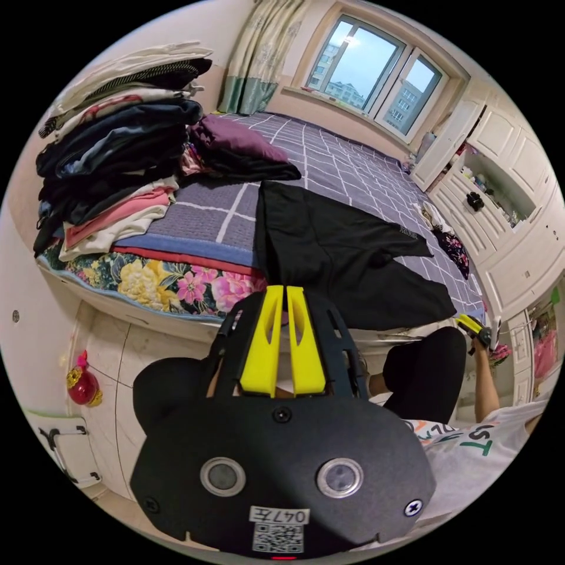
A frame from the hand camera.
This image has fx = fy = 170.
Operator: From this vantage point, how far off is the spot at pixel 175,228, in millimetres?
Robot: 257 mm.
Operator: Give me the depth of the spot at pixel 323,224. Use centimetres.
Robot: 37.4 cm.
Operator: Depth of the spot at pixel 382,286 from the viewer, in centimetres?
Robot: 34.3 cm.
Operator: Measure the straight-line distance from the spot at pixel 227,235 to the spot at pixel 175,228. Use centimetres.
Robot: 10.2 cm.
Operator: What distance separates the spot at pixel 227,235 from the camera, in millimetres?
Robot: 279 mm.
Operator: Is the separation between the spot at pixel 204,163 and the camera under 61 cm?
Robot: Yep.
